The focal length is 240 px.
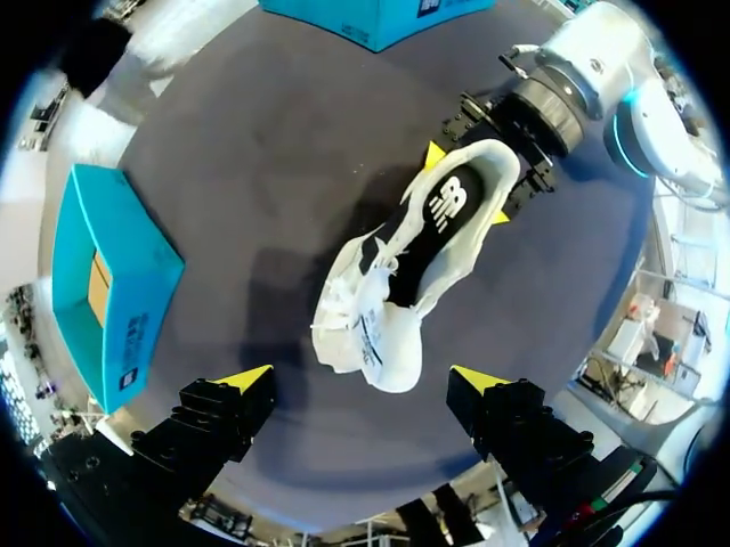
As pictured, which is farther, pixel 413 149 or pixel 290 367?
pixel 290 367

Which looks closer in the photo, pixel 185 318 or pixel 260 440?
pixel 185 318

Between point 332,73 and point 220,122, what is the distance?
174mm

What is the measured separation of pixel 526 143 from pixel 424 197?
124 mm

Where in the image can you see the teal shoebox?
(114, 296)

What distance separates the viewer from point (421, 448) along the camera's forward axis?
337 mm

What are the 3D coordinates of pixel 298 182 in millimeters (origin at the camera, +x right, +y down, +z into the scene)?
(-78, -116, 268)

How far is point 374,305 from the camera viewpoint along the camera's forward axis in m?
0.18

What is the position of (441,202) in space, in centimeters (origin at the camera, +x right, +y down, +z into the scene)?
(8.3, -8.1, 23.7)

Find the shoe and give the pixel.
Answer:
(398, 274)

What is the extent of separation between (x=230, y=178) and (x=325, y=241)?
15.9 cm

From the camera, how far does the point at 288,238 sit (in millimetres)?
280

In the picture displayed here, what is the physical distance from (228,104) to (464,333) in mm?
474

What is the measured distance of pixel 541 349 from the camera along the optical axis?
11.96 inches

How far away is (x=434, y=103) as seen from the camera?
0.808ft

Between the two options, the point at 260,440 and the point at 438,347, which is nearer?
the point at 438,347

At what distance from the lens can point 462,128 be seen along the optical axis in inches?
7.54

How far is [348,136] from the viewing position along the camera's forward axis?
257mm

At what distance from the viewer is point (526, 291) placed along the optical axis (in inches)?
11.31
